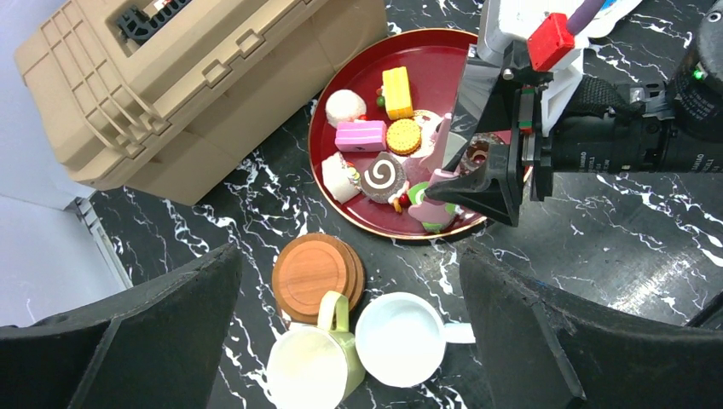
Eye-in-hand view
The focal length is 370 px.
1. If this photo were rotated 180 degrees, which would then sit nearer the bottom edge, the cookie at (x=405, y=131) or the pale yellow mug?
the cookie
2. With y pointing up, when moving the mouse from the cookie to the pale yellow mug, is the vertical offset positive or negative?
negative
